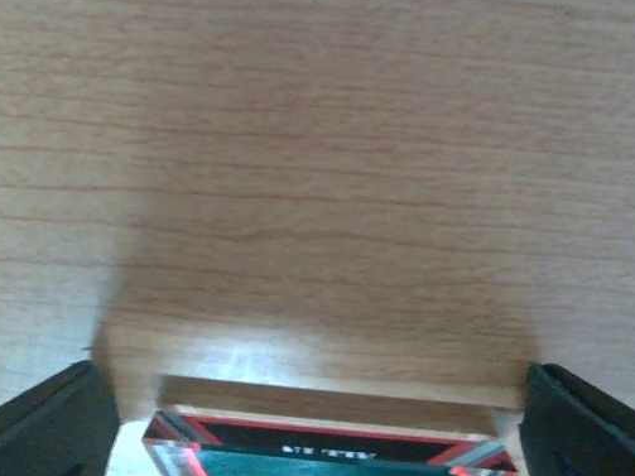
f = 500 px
(1) Between point (230, 240) and point (508, 229), what's the distance, in cm? No need to be exact.
Solution: 5 centimetres
(2) what depth is point (41, 359) at
I need it in cm. No need to be exact.
Solution: 10 centimetres
(3) Work out how far point (462, 33) is from the camera's viewpoint. I need it in cm. No need to be exact.
Solution: 8 centimetres
(4) Please tell me the depth of point (508, 229) as seen from the camera. I need it in cm. No need to be exact.
Solution: 9 centimetres
(5) Checking: how far is point (231, 256) from point (41, 359), in cm? No need to be exact.
Solution: 4 centimetres
(6) distance camera point (230, 240)
I need it in cm. No need to be exact.
Solution: 9 centimetres
